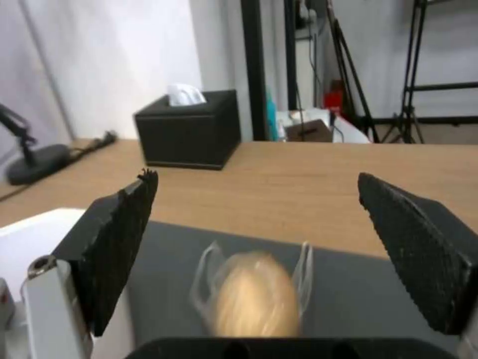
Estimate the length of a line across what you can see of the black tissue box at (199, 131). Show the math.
True size ≈ 23.2 cm
Opposite edges: (139, 137), (239, 128)
Size in pixels = √((239 − 139)² + (137 − 128)²) = 100 px
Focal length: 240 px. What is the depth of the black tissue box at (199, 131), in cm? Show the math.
Distance from the camera = focal length × true size / size in pixels = 240 × 23.2 / 100 = 55.7 cm
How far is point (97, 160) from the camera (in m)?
0.65
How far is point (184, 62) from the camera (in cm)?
61.4
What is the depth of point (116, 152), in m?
0.67
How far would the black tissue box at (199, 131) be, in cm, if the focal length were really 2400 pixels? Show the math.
Distance from the camera = focal length × true size / size in pixels = 2400 × 23.2 / 100 = 556.8 cm
